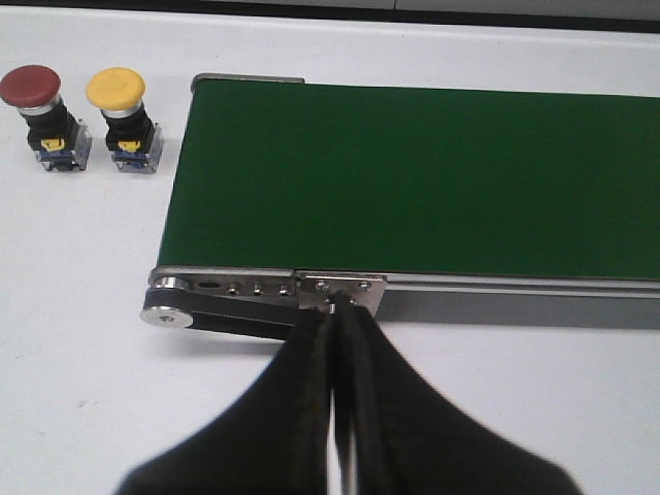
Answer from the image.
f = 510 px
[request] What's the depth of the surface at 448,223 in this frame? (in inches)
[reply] About 12.1 in from the camera.
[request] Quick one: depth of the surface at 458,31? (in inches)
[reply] Depth: 20.3 in.
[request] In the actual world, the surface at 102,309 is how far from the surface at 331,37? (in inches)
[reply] Straight line: 12.9 in.
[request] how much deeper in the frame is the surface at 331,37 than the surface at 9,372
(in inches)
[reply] Estimated 7.4 in.
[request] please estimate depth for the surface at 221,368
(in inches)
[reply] Roughly 12.7 in from the viewpoint.
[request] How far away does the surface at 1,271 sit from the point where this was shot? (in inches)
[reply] Approximately 13.7 in.
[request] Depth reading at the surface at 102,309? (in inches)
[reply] That's 13.3 in.
